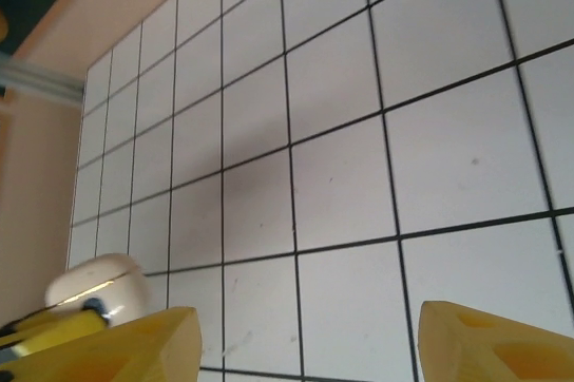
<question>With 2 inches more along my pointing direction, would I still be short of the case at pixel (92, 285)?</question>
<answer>yep</answer>
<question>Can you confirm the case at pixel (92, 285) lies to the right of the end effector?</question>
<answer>nope</answer>
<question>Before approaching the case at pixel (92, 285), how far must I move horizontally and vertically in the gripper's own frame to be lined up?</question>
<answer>left: 4.6 inches, down: 3.3 inches</answer>
